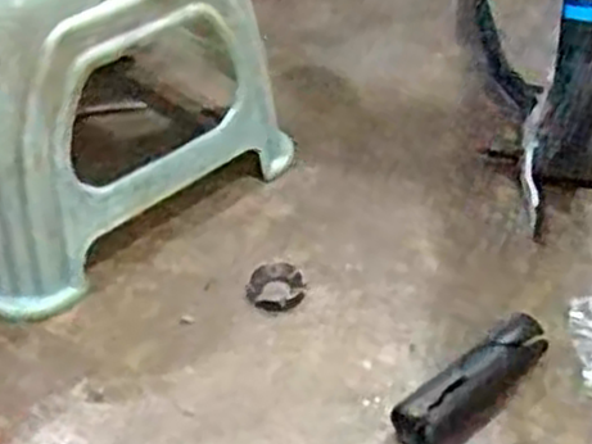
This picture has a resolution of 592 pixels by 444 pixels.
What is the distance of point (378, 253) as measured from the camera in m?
0.709

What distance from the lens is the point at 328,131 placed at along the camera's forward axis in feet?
2.765

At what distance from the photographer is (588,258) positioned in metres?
0.709

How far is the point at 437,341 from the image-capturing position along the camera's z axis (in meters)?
0.650

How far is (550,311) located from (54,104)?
1.179ft

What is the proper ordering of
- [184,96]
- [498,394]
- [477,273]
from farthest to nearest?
[184,96] → [477,273] → [498,394]

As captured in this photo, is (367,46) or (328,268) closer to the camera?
(328,268)

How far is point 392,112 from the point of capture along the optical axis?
86.8 centimetres

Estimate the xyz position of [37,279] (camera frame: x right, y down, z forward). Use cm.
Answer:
(-17.4, 3.8, 66.4)

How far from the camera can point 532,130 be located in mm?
758

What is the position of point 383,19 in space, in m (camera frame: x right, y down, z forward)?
(0.093, -0.215, 1.003)

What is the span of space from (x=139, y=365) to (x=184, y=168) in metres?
0.151

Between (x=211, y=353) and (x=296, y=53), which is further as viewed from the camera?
(x=296, y=53)

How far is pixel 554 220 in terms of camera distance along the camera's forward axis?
0.736m

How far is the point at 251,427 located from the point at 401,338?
12.3 cm

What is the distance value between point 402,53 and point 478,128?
16.3 centimetres

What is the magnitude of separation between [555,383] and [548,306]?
6.3 centimetres

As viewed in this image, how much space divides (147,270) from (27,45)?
192 mm

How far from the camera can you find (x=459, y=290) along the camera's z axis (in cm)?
68.3

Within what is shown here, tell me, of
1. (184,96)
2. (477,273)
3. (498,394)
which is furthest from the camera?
(184,96)

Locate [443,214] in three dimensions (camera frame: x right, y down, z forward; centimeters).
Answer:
(11.6, -0.6, 74.3)

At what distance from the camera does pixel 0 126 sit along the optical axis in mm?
607
